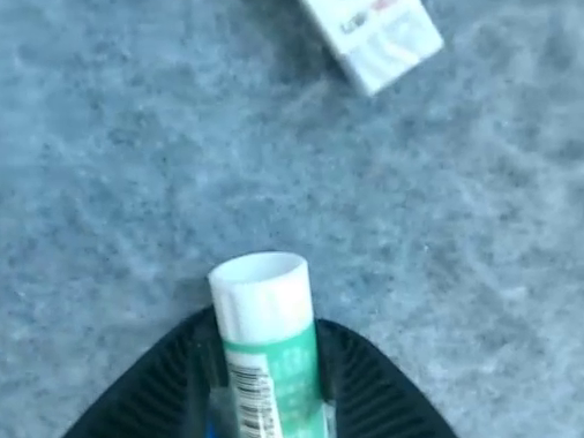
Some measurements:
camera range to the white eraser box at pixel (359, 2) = 3.4 in
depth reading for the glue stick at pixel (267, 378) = 4.1 in
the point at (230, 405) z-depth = 4.6 in
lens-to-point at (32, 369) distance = 4.7 in
